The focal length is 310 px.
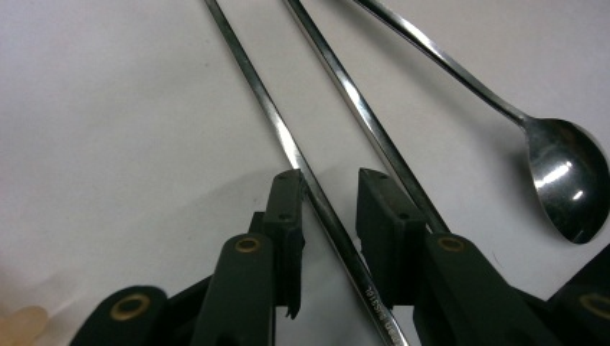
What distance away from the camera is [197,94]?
12.0 cm

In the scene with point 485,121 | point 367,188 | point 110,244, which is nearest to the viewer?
point 367,188

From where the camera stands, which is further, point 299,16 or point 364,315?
point 299,16

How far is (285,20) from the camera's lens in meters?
0.130

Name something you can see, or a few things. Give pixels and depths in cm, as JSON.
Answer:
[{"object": "spoon", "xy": [568, 188], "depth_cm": 11.6}]

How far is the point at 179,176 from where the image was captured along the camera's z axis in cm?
11.2

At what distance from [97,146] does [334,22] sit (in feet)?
0.344

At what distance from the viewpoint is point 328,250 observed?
0.111 m

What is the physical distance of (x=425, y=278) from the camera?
0.218ft

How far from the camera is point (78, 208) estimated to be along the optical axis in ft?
0.352

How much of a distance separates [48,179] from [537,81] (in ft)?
0.644

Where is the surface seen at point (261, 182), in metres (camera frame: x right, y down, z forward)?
(-0.016, 0.003, 0.114)

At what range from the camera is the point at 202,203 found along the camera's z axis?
111 mm

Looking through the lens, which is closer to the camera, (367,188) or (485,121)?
(367,188)

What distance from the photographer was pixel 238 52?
0.124 m

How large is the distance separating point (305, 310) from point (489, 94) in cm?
10.9

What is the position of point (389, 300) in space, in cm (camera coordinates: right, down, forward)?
(2.0, 3.0, 7.3)

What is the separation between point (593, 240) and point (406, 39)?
107 millimetres
